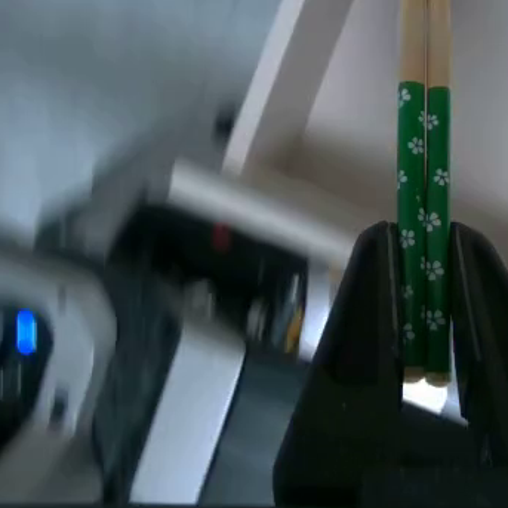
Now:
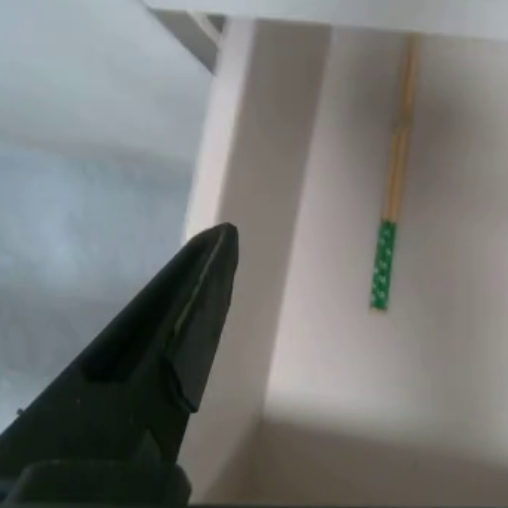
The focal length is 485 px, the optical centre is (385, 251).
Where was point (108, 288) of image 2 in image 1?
[151, 32]
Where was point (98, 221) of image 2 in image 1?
out of view
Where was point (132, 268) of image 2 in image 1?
[175, 19]
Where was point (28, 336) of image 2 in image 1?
[71, 64]
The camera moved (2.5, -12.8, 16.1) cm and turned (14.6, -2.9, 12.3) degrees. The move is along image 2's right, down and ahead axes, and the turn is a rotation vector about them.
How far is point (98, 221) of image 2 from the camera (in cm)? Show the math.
Same point in image 1: out of view, so can't triangulate
Estimated depth ≈ 77.7 cm
